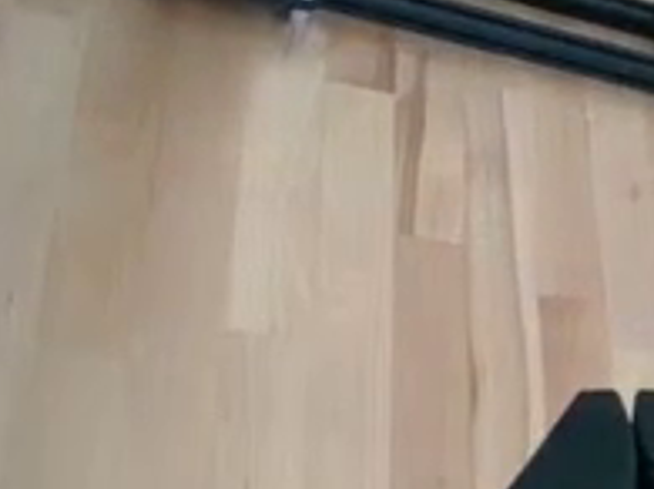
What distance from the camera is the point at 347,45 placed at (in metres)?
0.731

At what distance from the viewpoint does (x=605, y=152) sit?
0.745 metres

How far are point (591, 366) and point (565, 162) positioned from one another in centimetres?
15.3

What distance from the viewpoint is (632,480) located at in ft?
0.264

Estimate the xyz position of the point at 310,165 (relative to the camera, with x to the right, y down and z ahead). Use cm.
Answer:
(-0.7, -4.8, 67.4)

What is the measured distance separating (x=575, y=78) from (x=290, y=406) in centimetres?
34.2

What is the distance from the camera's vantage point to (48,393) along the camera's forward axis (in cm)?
56.1

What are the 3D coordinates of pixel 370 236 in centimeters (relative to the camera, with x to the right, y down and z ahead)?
(2.9, -0.5, 65.7)

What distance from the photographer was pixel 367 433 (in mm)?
591

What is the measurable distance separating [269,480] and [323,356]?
0.078m

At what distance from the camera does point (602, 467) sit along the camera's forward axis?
8.3 centimetres

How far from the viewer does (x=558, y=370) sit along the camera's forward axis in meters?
0.643

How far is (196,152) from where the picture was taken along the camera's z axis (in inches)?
25.82

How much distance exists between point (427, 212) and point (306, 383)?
14.4 cm

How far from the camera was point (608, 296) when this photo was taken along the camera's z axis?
0.682 metres

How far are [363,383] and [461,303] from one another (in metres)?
0.085

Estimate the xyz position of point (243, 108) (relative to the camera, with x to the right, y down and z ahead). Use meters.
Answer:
(-0.047, -0.082, 0.680)
